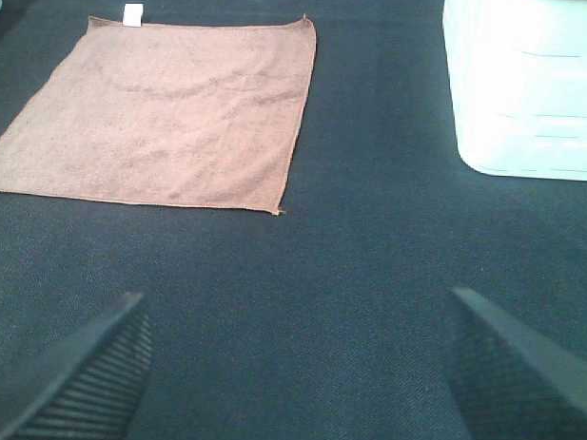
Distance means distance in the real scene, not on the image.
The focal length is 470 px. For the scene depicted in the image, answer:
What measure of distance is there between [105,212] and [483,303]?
1.392 ft

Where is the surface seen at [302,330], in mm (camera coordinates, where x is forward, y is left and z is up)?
(383, -7, -88)

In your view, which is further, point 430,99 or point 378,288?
point 430,99

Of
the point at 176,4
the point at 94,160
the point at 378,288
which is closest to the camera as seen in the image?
the point at 378,288

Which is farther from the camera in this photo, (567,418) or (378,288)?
(378,288)

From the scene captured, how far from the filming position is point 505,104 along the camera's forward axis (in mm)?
395

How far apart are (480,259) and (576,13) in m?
0.20

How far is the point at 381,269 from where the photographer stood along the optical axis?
0.41 meters

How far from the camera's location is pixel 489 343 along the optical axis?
0.318ft

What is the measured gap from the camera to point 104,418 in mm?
94

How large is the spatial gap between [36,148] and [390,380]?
438 mm

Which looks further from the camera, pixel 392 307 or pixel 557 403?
pixel 392 307

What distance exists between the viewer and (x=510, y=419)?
0.297 ft

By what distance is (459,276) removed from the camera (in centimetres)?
40.6

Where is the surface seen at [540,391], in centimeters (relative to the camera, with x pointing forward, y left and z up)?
(7.9, -4.0, -2.8)

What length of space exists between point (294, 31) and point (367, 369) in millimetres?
466

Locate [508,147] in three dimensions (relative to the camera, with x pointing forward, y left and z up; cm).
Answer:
(43.4, -19.5, 6.6)

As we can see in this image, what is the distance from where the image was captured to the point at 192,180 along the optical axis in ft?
1.59

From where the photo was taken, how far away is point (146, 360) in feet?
0.39

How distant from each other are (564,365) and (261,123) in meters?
0.48

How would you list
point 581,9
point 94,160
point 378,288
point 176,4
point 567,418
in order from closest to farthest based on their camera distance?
point 567,418, point 581,9, point 378,288, point 94,160, point 176,4

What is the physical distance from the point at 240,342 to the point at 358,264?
120 mm

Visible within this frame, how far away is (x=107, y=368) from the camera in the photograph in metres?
0.10
